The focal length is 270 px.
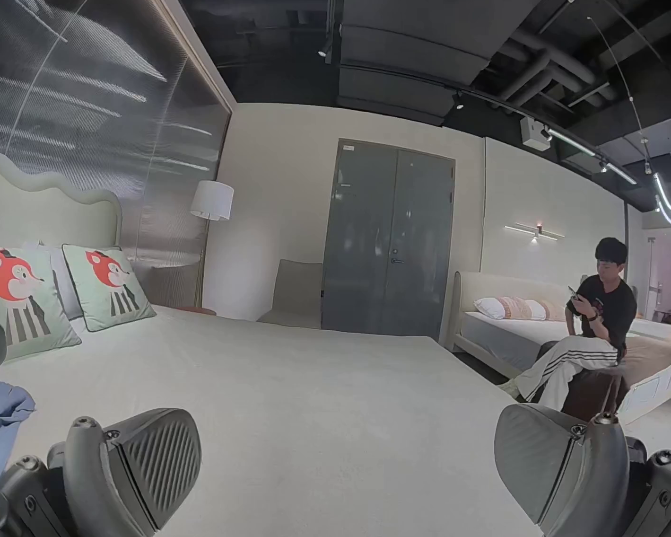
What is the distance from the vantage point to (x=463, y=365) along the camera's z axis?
36.89 inches

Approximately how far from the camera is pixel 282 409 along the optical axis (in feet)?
1.81

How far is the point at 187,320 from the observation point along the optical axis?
1.18 m

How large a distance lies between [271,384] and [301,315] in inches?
54.84

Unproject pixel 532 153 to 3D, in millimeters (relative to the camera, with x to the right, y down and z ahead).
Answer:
(2857, -1745, 3017)

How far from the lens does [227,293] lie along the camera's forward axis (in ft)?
9.32

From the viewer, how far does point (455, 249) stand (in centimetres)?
298.6

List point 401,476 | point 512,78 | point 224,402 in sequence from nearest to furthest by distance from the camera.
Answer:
point 401,476 → point 224,402 → point 512,78

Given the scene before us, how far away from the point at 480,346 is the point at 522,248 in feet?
5.43

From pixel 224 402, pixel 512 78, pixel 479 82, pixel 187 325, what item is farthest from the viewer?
pixel 479 82

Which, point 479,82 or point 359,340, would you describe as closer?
point 359,340

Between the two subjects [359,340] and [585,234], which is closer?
[359,340]

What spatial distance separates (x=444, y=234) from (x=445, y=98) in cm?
158.3

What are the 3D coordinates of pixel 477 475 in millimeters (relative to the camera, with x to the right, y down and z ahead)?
(244, 364, 333)

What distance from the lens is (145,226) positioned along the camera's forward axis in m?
1.76

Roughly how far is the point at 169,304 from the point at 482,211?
142.59 inches

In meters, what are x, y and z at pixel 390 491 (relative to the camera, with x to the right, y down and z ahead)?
(0.080, 0.345, 0.315)

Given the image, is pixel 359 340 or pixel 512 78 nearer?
pixel 359 340

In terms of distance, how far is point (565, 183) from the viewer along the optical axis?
2.99 m

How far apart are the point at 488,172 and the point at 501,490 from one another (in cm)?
355.1

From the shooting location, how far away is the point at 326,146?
115.11 inches

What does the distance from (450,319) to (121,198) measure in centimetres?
338.0

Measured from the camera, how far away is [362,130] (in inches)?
115.55
